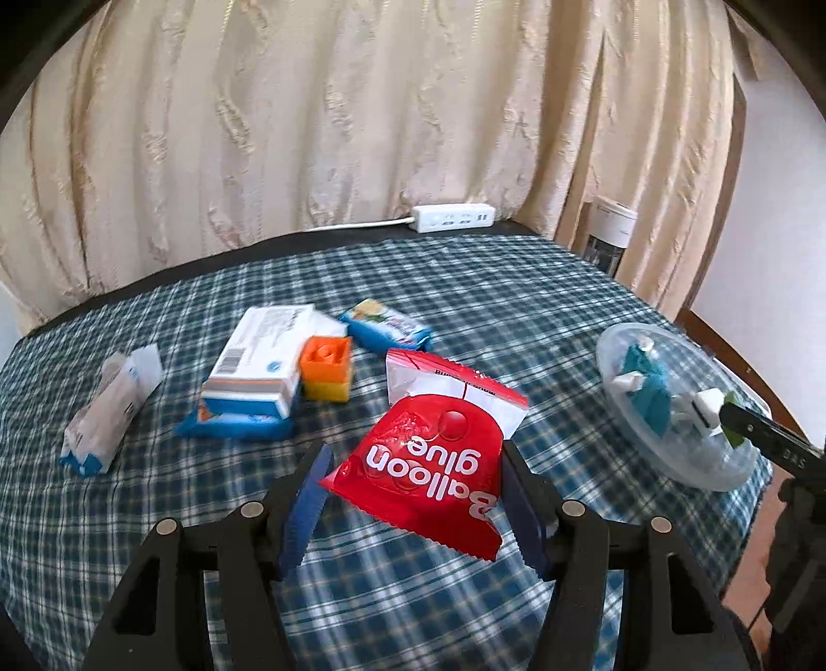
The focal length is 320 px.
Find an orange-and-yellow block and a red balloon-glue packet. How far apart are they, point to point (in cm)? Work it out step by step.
Orange-and-yellow block: pixel (325, 364), depth ≈ 21.3 cm
Red balloon-glue packet: pixel (423, 472), depth ≈ 10.2 cm
Offset in the image plane ≈ 7.3 cm
Depth offset = 21.3 - 10.2 = 11.1 cm
Straight-line distance = sqrt(offset in the image plane^2 + depth offset^2) = sqrt(7.3^2 + 11.1^2) = 13.3 cm
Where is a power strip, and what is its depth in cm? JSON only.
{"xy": [457, 215], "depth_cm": 56.0}
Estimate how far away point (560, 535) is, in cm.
6.9
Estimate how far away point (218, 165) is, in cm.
34.1
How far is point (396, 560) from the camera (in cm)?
15.6
